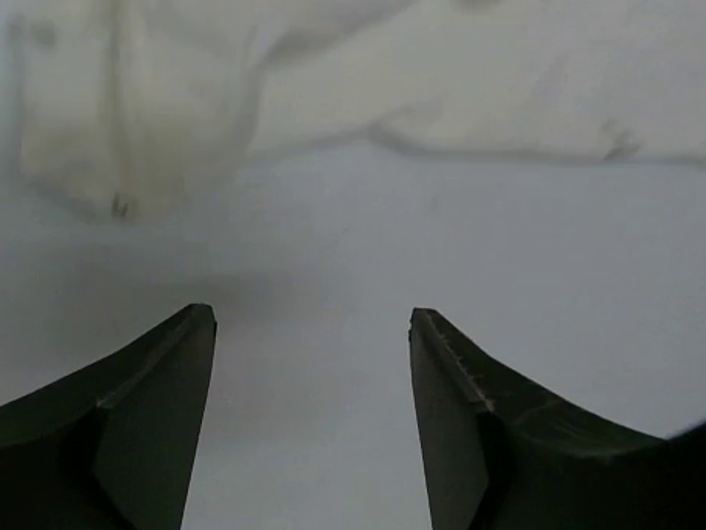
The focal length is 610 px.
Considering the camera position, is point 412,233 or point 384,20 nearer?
point 384,20

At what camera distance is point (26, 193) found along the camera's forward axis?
0.649ft

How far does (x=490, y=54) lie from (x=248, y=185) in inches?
4.32

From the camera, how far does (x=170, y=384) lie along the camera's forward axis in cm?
11.1

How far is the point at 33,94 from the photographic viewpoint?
18.8 centimetres

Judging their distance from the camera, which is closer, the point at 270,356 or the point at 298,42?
the point at 298,42

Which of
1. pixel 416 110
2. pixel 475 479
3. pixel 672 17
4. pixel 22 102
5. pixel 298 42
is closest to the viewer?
pixel 475 479

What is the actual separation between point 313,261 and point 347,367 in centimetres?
5.6

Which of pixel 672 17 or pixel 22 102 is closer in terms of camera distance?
pixel 22 102

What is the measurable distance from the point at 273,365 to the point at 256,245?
56 millimetres

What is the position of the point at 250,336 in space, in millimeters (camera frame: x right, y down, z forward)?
(-42, 29, 249)

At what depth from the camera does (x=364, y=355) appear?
0.273 metres

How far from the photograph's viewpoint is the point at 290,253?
0.242 m

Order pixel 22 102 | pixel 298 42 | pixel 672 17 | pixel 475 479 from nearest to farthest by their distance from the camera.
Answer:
pixel 475 479 → pixel 22 102 → pixel 298 42 → pixel 672 17

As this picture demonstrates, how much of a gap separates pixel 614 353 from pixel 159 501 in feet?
0.943

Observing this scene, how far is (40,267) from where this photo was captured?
20.8 centimetres

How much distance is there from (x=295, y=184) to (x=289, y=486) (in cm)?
14.7

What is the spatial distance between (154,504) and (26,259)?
136mm

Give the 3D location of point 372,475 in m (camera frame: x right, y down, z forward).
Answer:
(0.009, 0.105, 0.304)

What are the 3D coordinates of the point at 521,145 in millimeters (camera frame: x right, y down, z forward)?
(73, -52, 262)

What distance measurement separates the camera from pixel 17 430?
7.3cm

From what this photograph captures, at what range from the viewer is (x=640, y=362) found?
34.5cm

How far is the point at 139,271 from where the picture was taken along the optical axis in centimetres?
22.2
